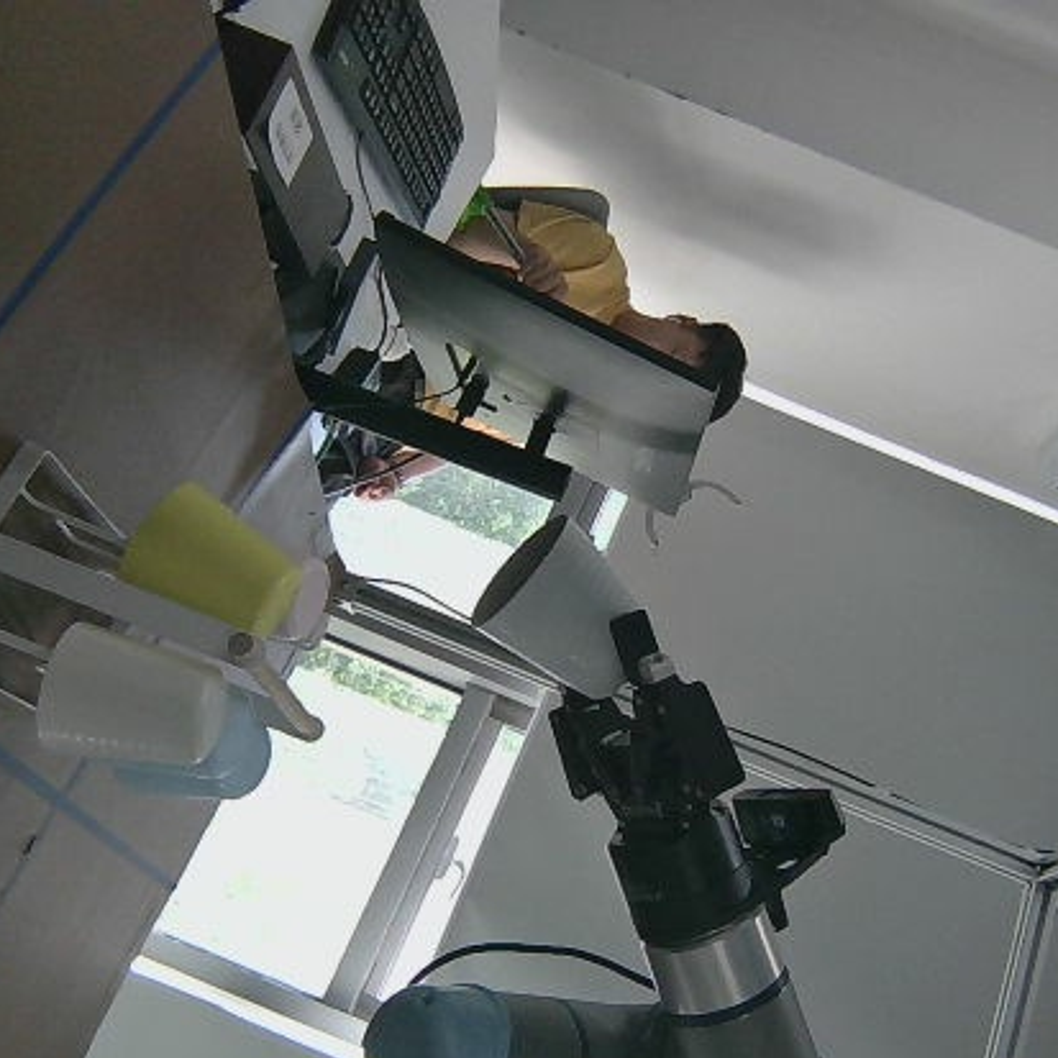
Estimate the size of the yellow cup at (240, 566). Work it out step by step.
Physical span ≈ 9.1 cm
Edges: (141, 525), (295, 589)
Apparent span = √((295 - 141)² + (589 - 525)²) = 167 px
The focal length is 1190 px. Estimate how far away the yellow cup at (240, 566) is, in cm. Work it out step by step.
Distance = focal length × physical span / apparent span = 1190 × 9.1 / 167 = 64.8 cm
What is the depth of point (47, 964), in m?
1.013
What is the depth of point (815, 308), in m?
2.623
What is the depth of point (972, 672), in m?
2.787
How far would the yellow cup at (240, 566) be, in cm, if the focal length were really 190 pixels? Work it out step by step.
Distance = focal length × physical span / apparent span = 190 × 9.1 / 167 = 10.4 cm
